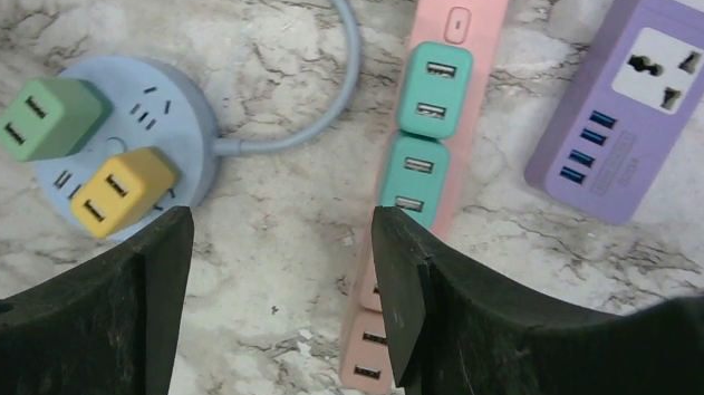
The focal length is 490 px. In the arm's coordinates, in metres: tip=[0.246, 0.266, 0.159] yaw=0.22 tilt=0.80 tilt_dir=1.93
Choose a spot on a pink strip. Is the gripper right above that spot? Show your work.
Pink strip: at (464, 8)
Spot straight below the gripper: (327, 166)
Error right in the image: about 0.073 m
Error up in the image: about 0.084 m
Image right, in the arm's axes = (cos(yaw), sin(yaw)) = (cos(0.22), sin(0.22)) = (0.976, 0.218)
Image up, in the arm's axes = (-sin(yaw), cos(yaw)) = (-0.218, 0.976)
Move = error right * image right + error up * image up = 0.073 * (0.976, 0.218) + 0.084 * (-0.218, 0.976) = (0.053, 0.098) m
Target = tip + move = (0.246, 0.266) + (0.053, 0.098) = (0.299, 0.364) m
Length of the move = sqrt(0.053^2 + 0.098^2) = 0.111 m
Lined up (within 0.02 m)? 0.111 >= 0.02, so no
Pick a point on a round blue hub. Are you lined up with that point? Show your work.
Round blue hub: at (164, 125)
Spot straight below the gripper: (327, 166)
Error right in the image: about -0.089 m
Error up in the image: about 0.026 m
Image right, in the arm's axes = (cos(yaw), sin(yaw)) = (cos(0.22), sin(0.22)) = (0.976, 0.218)
Image up, in the arm's axes = (-sin(yaw), cos(yaw)) = (-0.218, 0.976)
Move = error right * image right + error up * image up = -0.089 * (0.976, 0.218) + 0.026 * (-0.218, 0.976) = (-0.093, 0.006) m
Target = tip + move = (0.246, 0.266) + (-0.093, 0.006) = (0.153, 0.272) m
Length of the move = sqrt((-0.093)^2 + 0.006^2) = 0.093 m
Lined up (within 0.02 m)? 0.093 >= 0.02, so no
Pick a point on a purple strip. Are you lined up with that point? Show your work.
Purple strip: at (656, 108)
Spot straight below the gripper: (327, 166)
Error right in the image: about 0.166 m
Error up in the image: about 0.034 m
Image right, in the arm's axes = (cos(yaw), sin(yaw)) = (cos(0.22), sin(0.22)) = (0.976, 0.218)
Image up, in the arm's axes = (-sin(yaw), cos(yaw)) = (-0.218, 0.976)
Move = error right * image right + error up * image up = 0.166 * (0.976, 0.218) + 0.034 * (-0.218, 0.976) = (0.155, 0.069) m
Target = tip + move = (0.246, 0.266) + (0.155, 0.069) = (0.401, 0.335) m
Length of the move = sqrt(0.155^2 + 0.069^2) = 0.170 m
Lined up (within 0.02 m)? 0.170 >= 0.02, so no
